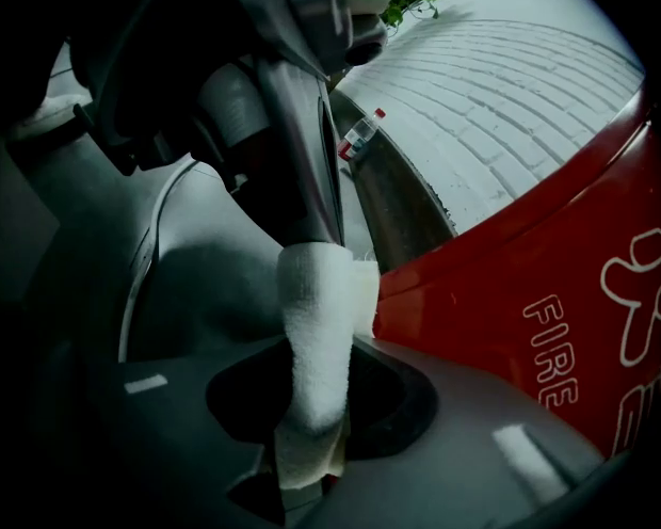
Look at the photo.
Looking through the camera, pixel (381, 196) is about 15 inches away.
Out of pixel (360, 351) and pixel (423, 193), the one further from the camera is pixel (423, 193).
Pixel (360, 351) and pixel (380, 135) are 24 inches apart.
